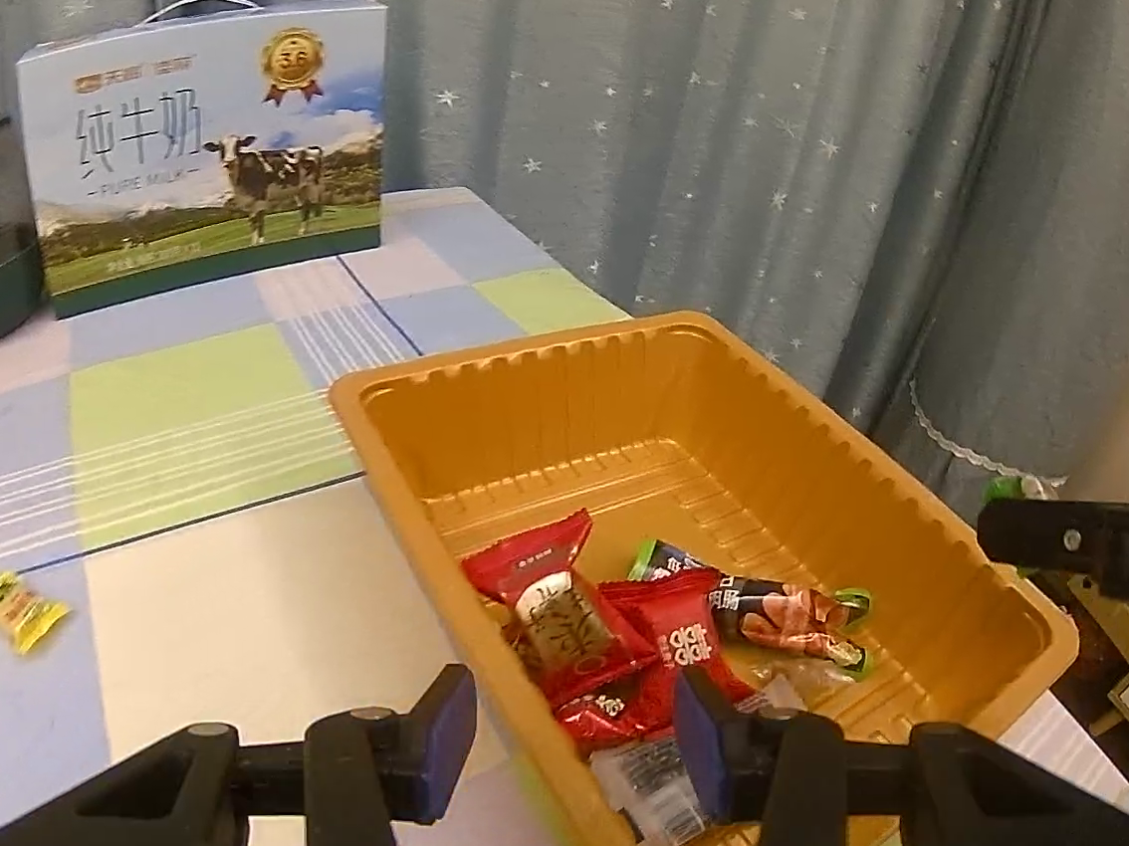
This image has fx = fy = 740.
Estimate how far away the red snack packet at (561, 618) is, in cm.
26.8
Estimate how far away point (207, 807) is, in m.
0.073
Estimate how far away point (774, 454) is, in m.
0.367
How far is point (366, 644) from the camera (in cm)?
29.3
